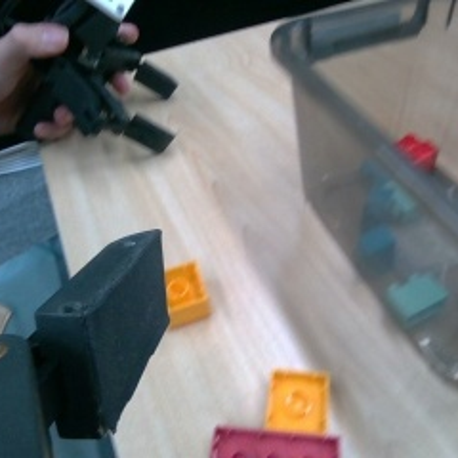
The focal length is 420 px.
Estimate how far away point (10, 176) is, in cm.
134.6
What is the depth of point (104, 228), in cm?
32.2
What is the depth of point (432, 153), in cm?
33.3
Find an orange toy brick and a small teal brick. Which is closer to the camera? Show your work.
Orange toy brick: at (187, 294), depth ≈ 25.7 cm
Small teal brick: at (416, 296), depth ≈ 21.7 cm
Comparison: 21.7 < 25.7
Closer: small teal brick
